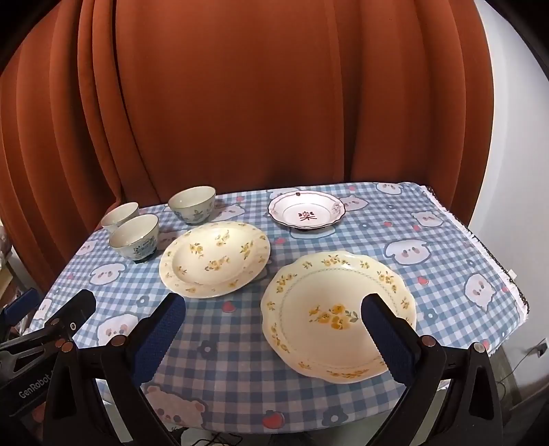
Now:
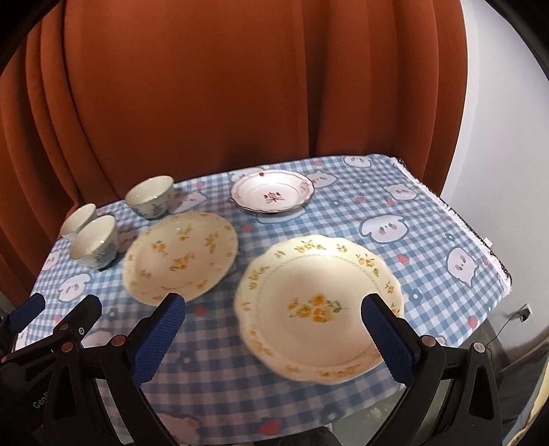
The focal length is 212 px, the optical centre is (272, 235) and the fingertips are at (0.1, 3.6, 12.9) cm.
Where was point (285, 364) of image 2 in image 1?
[299, 360]
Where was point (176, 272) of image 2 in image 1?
[210, 272]
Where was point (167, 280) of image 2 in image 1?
[201, 278]
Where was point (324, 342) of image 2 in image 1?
[338, 347]
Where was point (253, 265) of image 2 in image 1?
[282, 272]
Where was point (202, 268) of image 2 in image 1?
[235, 270]
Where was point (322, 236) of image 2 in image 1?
[347, 253]
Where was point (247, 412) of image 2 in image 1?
[253, 403]
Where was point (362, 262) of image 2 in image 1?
[382, 279]
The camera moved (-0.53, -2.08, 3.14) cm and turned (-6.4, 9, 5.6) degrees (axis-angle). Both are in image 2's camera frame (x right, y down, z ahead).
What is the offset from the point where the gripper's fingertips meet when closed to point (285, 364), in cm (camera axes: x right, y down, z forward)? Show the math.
Same point in image 1: (299, 360)
Lens distortion: significant, but it mostly cancels in the depth
Without the rotation = (299, 360) rotated by (6.4, -9, -5.6) degrees = (275, 327)
Parallax in y = 327 - 364 = -37 px
Pixels from centre = 327 - 235 = 92 px
Depth = (focal length × move down - pixels from centre × move ahead) / parallax = (212 × (-2.08) - 92 × 3.14) / (-37) = (-440.96 - 288.88) / (-37) = -729.84 / (-37) = 19.7 cm
Right of the camera ≈ 1.4 cm
Down from the camera ≈ 13.9 cm
From the fingertips = (right, down, depth) - fingertips = (1.4, 13.9, 19.7) - (0.1, 3.6, 12.9) = (1.3, 10.3, 6.8) cm
If I closed now, would that point be between the fingertips? no
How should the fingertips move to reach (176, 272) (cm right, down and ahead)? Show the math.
Same point in image 1: (210, 272)
Lens distortion: too large to triangulate
Depth by eye ≈ 31.5 cm
Right of the camera ≈ -15.6 cm
Down from the camera ≈ 6.1 cm
From the fingertips = (right, down, depth) - fingertips = (-15.6, 6.1, 31.5) - (0.1, 3.6, 12.9) = (-15.7, 2.5, 18.6) cm
If I closed now, would that point be between the fingertips? no
